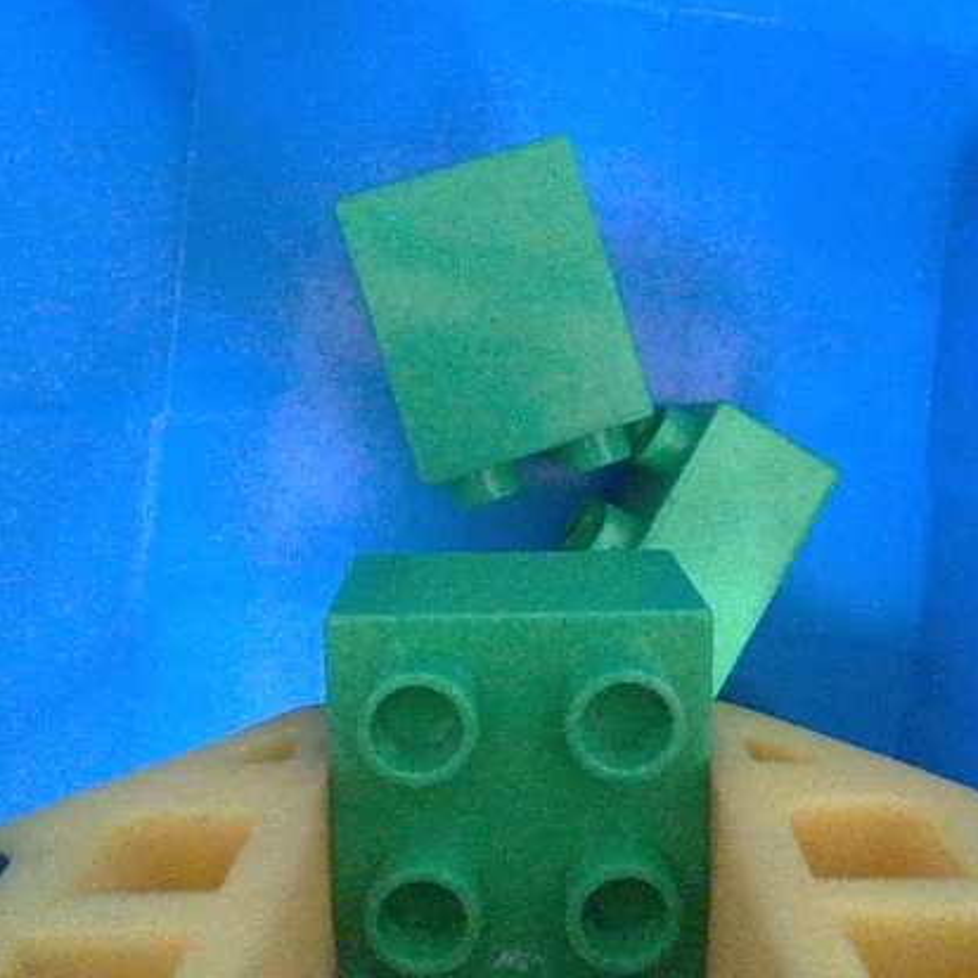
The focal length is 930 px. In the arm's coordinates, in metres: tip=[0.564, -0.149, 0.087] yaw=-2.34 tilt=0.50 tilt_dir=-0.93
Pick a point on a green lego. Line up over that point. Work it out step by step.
Green lego: pixel (519, 647)
Where the gripper would land: (514, 760)
Error right in the image ≈ -0.001 m
Error up in the image ≈ 0.016 m
Image right, in the arm's axes = (cos(yaw), sin(yaw)) = (cos(-2.34), sin(-2.34)) = (-0.696, -0.718)
Image up, in the arm's axes = (-sin(yaw), cos(yaw)) = (0.718, -0.696)
Move = error right × image right + error up × image up = -0.001 × (-0.696, -0.718) + 0.016 × (0.718, -0.696) = (0.012, -0.010) m
New position = tip + move = (0.564, -0.149) + (0.012, -0.010) = (0.576, -0.159) m
Distance to move = √(0.012² + (-0.010)²) = 0.016 m
Lined up to begin with (within 0.02 m)? 0.016 < 0.02, so yes
